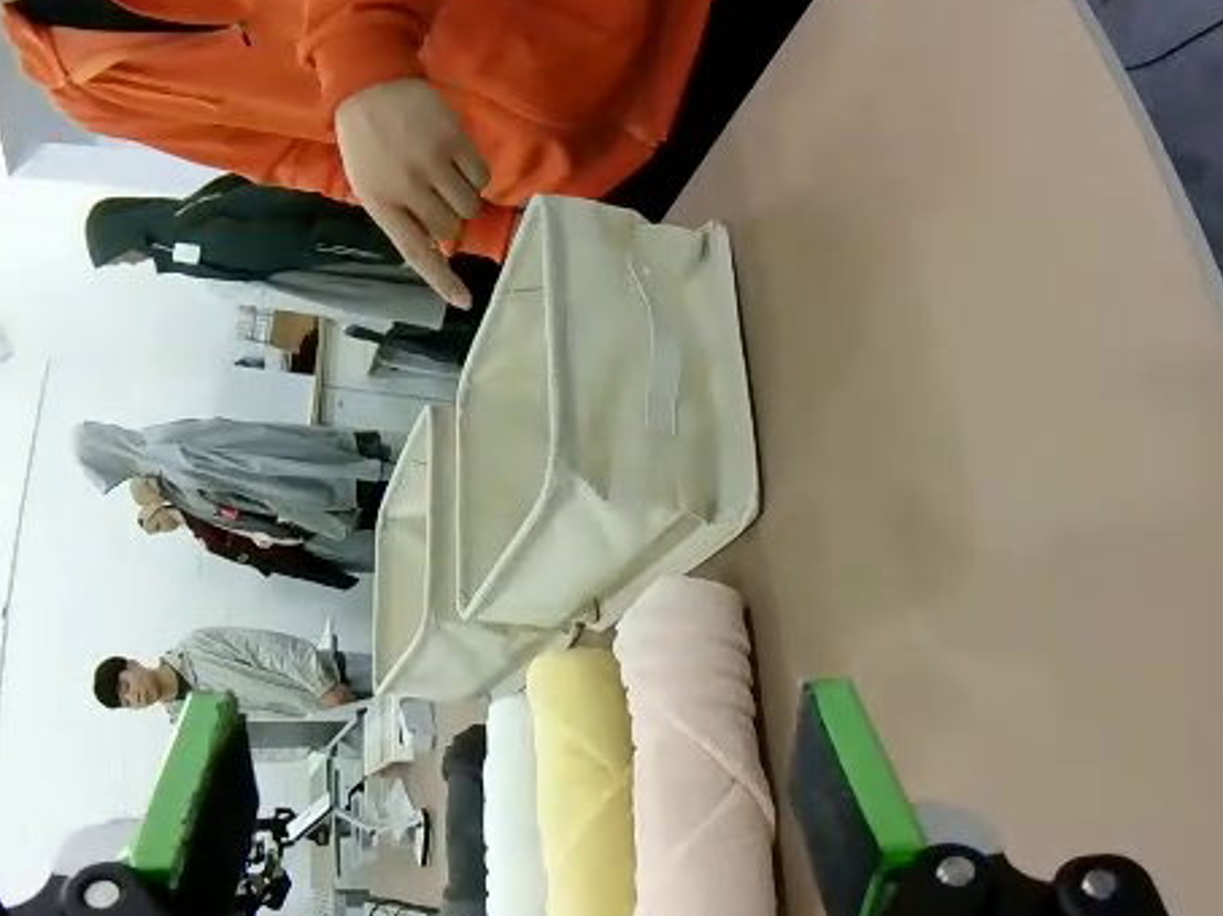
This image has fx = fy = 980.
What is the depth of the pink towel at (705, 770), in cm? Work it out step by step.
True span ≈ 6.8 cm
Edge pixels: (636, 775), (760, 767)
Span in pixels = √((760 - 636)² + (775 - 767)²) = 124 px
Distance from the camera = focal length · true span / span in pixels = 980 · 6.8 / 124 = 53.7 cm
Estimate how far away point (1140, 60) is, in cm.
110.3
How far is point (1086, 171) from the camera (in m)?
0.34
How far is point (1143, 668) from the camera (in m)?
0.30
